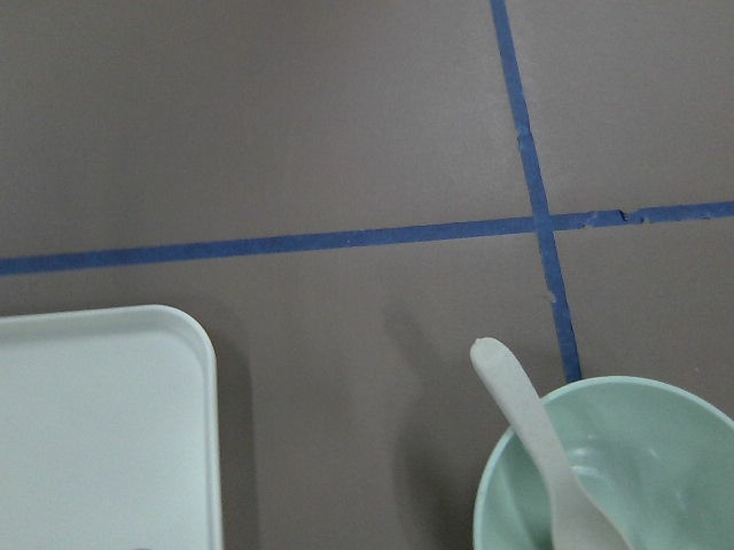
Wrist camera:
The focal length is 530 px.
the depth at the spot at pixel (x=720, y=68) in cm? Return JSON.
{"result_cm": 34.1}

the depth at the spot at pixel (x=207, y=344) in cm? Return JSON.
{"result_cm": 27.4}

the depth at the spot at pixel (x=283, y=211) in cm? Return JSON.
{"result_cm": 31.0}

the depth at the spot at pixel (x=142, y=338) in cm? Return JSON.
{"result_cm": 28.7}

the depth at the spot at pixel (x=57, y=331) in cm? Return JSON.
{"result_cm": 28.4}

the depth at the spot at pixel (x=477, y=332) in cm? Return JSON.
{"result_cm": 29.2}

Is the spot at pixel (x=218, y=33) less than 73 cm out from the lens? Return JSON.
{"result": true}

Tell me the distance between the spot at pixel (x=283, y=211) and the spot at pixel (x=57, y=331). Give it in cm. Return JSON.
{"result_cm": 13.7}

